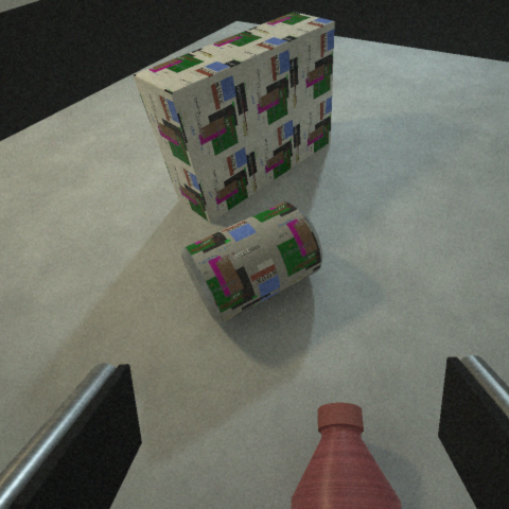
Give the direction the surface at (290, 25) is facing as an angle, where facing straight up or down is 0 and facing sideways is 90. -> 0°
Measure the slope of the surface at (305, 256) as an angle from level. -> 68°
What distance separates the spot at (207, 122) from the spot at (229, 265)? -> 6.0 inches
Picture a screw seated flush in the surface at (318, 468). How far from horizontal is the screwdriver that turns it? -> 42°
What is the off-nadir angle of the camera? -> 42°
